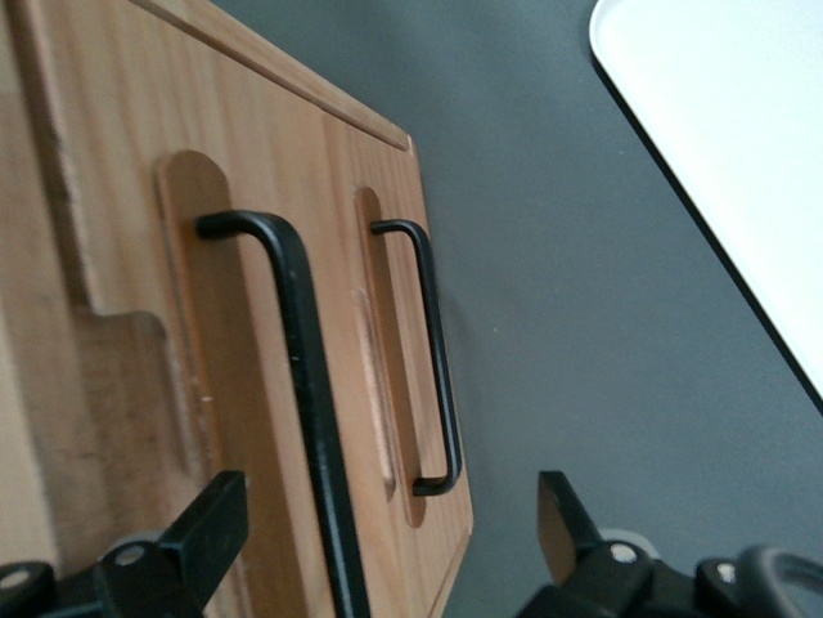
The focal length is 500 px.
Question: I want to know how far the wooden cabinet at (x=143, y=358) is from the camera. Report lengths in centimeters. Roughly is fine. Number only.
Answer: 13

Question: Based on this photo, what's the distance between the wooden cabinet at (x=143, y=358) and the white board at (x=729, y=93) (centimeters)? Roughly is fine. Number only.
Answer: 39

